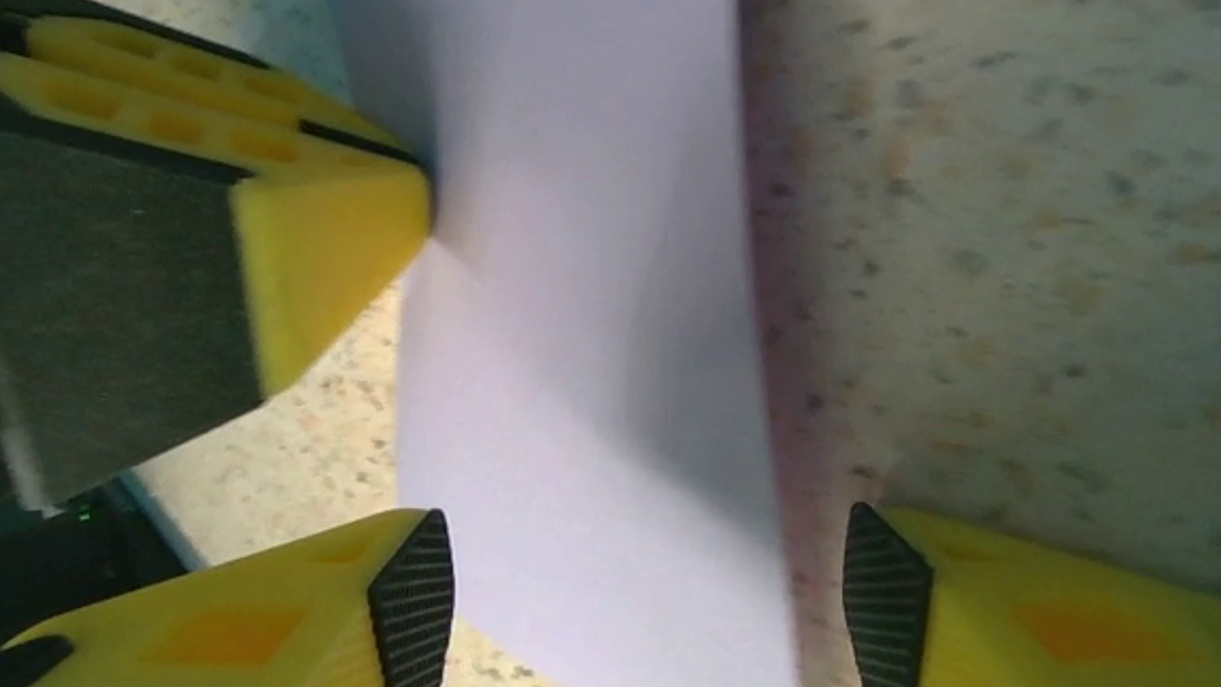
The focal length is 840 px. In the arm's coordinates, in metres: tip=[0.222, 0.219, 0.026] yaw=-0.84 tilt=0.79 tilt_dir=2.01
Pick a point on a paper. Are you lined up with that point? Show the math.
Paper: at (571, 275)
Spot straight below the gripper: (759, 480)
Gap right in the image ≈ -0.035 m
Gap up in the image ≈ 0.021 m
Image right, in the arm's axes = (cos(yaw), sin(yaw)) = (cos(-0.84), sin(-0.84)) = (0.667, -0.745)
Image up, in the arm's axes = (-sin(yaw), cos(yaw)) = (0.745, 0.667)
Move = gap right × image right + gap up × image up = -0.035 × (0.667, -0.745) + 0.021 × (0.745, 0.667) = (-0.008, 0.040) m
New position = tip + move = (0.222, 0.219) + (-0.008, 0.040) = (0.214, 0.259) m
Distance to move = √((-0.008)² + 0.040²) = 0.041 m
Lined up (within 0.02 m)? 0.041 ≥ 0.02, so no
